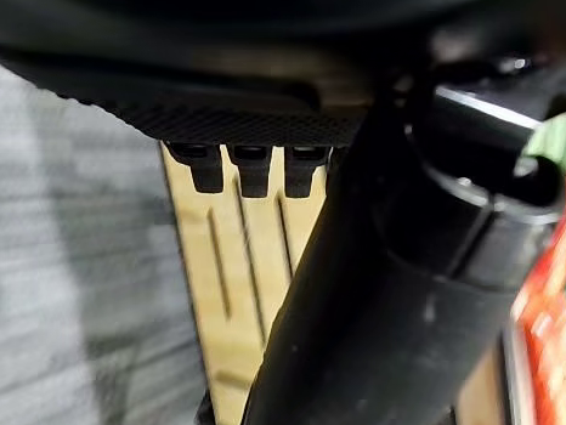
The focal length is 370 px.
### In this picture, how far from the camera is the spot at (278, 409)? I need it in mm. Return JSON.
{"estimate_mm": 68}

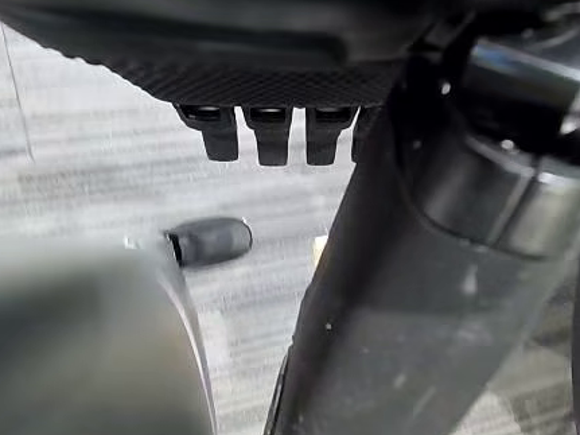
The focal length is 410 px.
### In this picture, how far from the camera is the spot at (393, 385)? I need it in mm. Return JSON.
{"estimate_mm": 60}

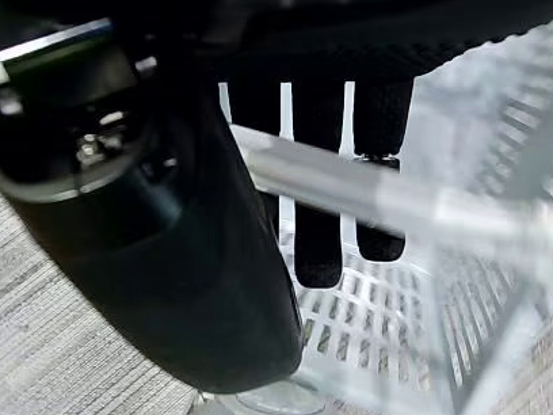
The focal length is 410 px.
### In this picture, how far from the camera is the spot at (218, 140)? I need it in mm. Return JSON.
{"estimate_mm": 63}

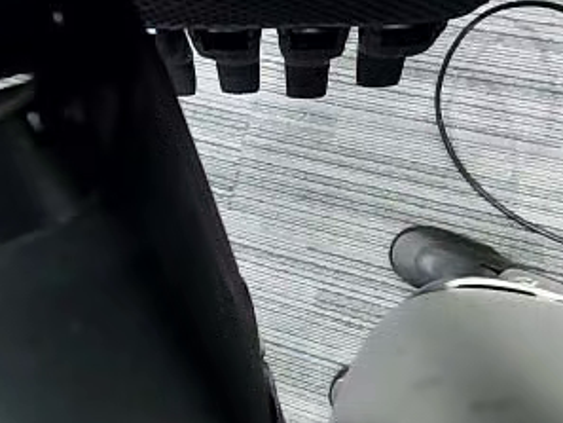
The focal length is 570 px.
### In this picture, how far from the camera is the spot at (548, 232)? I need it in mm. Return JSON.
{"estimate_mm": 574}

